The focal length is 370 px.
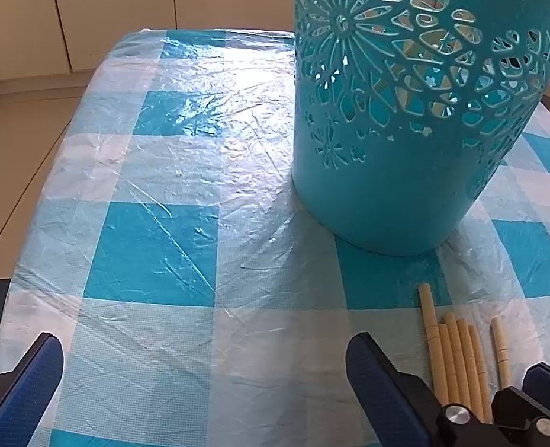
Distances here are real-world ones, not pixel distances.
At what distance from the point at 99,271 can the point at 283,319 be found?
80 millimetres

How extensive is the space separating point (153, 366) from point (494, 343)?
0.496ft

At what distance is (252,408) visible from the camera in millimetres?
116

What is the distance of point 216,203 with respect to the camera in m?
0.18

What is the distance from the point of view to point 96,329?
0.12m

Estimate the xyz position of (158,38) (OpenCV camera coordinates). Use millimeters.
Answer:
(-102, -176, 297)

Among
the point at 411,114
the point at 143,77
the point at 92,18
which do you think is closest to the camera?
the point at 411,114

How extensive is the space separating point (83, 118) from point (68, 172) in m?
0.06

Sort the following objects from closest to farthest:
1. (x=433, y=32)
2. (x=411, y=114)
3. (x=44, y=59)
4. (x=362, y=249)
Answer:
(x=433, y=32) < (x=411, y=114) < (x=362, y=249) < (x=44, y=59)

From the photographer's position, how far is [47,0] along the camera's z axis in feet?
2.52

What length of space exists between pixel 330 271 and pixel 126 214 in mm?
99

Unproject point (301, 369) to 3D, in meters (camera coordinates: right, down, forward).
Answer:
(0.011, 0.054, 0.128)

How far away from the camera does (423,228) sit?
0.15 m

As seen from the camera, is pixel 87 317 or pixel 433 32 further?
pixel 87 317

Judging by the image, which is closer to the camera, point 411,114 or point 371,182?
point 411,114

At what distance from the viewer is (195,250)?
0.16m

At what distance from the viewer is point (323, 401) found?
12.1 cm

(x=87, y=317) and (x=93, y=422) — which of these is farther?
(x=87, y=317)

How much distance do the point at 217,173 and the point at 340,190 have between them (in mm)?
70

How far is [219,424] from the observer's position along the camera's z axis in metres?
0.11

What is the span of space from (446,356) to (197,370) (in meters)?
0.10

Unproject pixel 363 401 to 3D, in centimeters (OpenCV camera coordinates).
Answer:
(2.9, 5.3, 10.0)

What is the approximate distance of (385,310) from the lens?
0.15m
